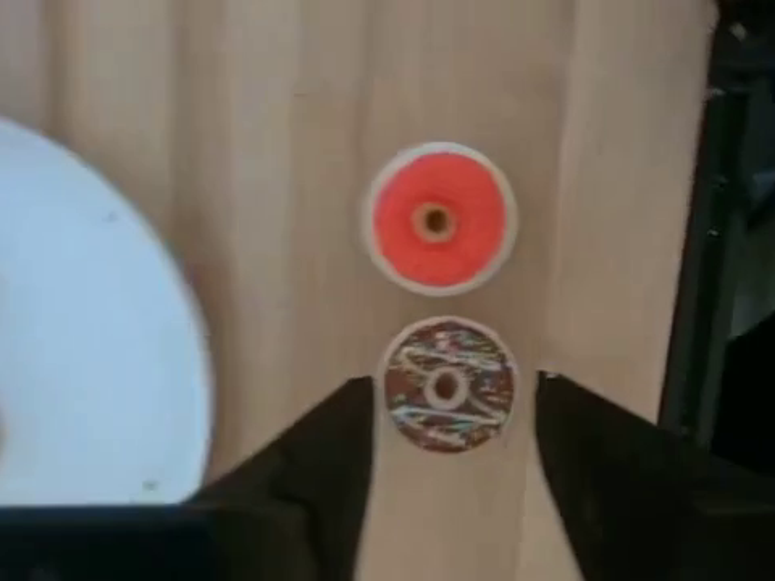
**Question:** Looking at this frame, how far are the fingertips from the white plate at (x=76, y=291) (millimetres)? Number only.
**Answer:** 147

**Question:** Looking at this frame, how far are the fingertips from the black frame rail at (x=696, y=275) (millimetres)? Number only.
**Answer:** 124

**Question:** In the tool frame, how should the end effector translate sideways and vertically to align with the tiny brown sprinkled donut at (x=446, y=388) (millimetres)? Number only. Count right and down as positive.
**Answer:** [5, 37]

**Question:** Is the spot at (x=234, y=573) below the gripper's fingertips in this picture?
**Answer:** yes

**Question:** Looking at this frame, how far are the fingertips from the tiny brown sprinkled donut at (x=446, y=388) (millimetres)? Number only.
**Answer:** 75

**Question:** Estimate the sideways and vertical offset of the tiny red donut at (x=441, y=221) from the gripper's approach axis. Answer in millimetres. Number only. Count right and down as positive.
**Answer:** [3, -20]

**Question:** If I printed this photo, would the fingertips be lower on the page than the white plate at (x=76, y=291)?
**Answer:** yes

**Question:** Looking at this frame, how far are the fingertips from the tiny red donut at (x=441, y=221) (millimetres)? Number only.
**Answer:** 74

